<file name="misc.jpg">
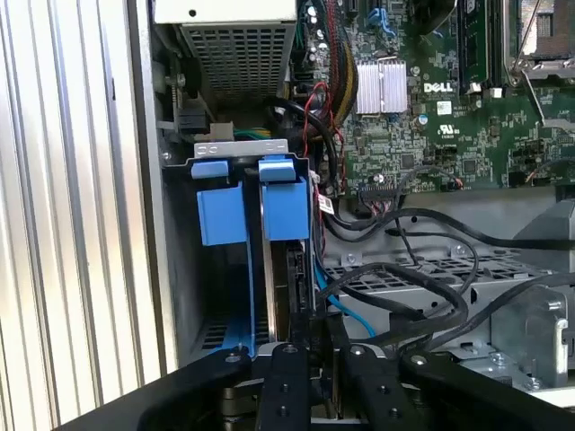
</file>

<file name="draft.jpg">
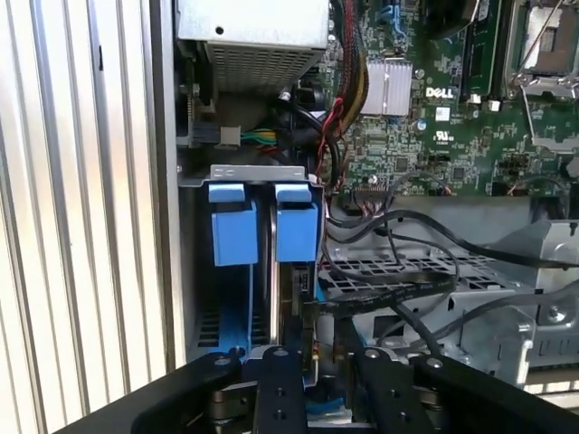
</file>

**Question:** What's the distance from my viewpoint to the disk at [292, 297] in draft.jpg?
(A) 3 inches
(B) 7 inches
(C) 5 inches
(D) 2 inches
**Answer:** B

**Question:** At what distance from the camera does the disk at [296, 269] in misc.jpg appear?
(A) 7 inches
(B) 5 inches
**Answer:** A

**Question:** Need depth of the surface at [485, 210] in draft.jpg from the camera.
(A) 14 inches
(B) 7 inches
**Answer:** A

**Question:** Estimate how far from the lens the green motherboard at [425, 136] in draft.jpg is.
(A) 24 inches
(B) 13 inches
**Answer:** B

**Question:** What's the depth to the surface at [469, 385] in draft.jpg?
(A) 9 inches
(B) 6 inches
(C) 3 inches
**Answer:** C

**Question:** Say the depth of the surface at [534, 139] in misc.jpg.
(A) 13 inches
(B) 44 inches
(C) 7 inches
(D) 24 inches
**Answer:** A

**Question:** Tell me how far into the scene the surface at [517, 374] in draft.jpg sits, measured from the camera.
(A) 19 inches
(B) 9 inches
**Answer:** B

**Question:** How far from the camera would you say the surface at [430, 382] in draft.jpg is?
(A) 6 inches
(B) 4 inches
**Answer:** B

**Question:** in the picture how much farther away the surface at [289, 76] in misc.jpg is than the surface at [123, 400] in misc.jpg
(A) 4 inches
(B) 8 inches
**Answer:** B

